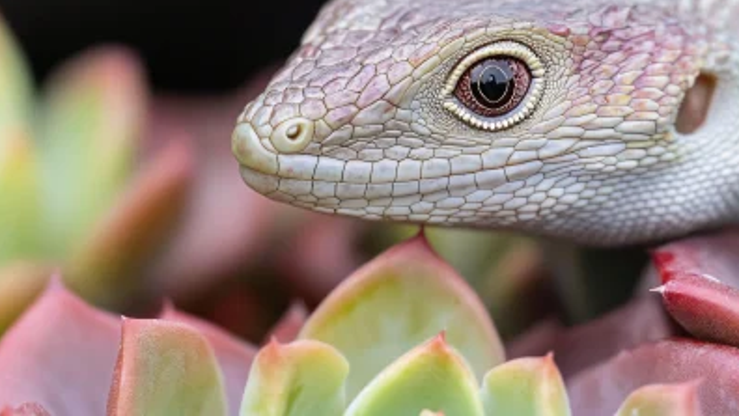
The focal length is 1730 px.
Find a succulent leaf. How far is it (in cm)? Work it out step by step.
Pixel: (90, 138)
Edges: (62, 254), (111, 49)
Size in pixels = √((111 - 62)² + (254 - 49)²) = 211 px
Physical size ≈ 1.7 cm
Distance = focal length × physical size / size in pixels = 1730 × 1.7 / 211 = 13.9 cm
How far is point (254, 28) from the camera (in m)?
0.181
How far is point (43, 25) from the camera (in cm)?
17.7
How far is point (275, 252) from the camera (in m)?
0.145
